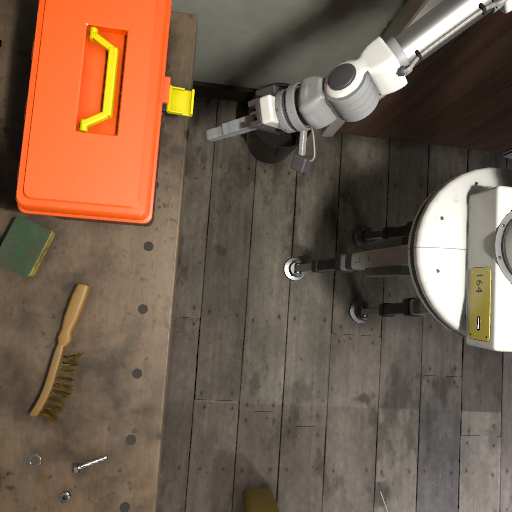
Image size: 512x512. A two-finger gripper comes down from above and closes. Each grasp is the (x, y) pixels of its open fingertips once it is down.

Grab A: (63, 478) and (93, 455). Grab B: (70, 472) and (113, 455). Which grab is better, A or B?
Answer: B

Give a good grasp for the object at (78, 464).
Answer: [[82, 447], [96, 477]]

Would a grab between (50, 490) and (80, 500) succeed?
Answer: Yes

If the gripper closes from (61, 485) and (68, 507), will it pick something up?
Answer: No

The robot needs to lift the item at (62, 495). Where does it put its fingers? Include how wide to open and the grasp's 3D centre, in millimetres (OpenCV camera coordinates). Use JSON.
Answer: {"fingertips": [[54, 490], [75, 502]], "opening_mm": 41, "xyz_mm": [-342, 431, 752]}

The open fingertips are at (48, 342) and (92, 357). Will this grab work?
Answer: Yes

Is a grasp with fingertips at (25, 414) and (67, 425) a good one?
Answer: No

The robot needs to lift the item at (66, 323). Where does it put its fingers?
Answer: [[53, 344], [88, 354]]

